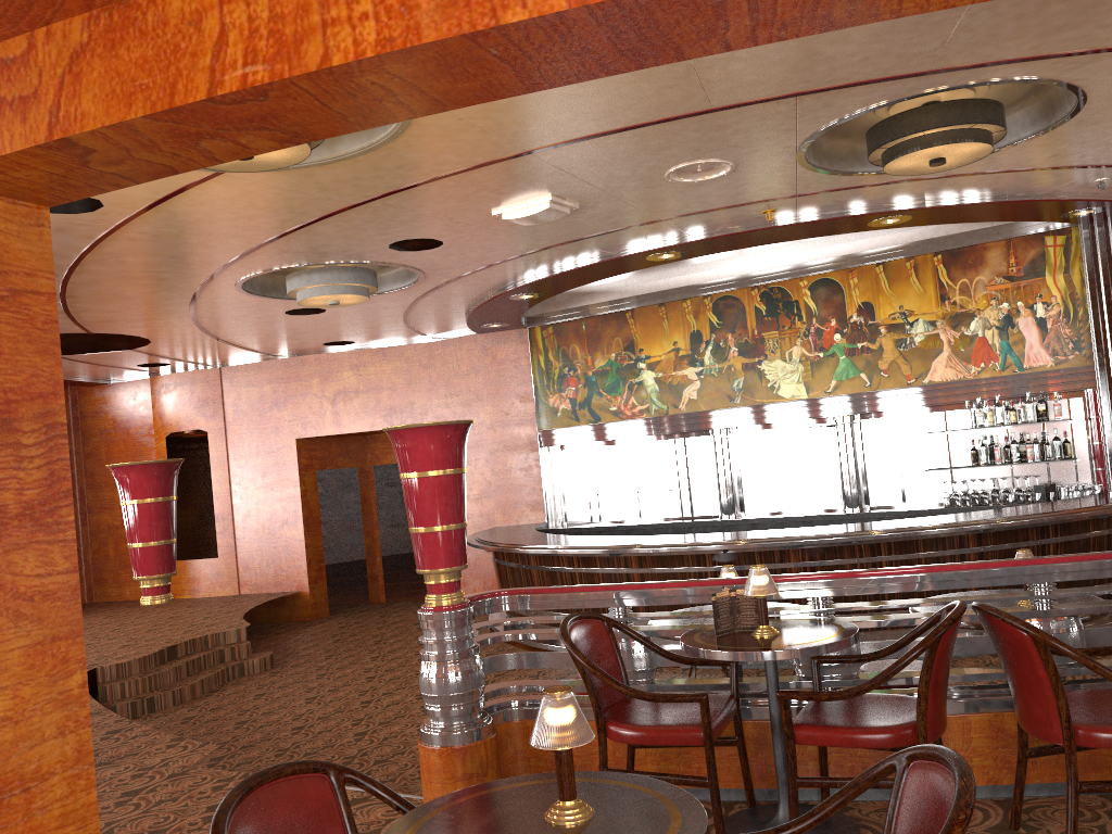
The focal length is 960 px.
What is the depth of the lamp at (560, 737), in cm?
190.7
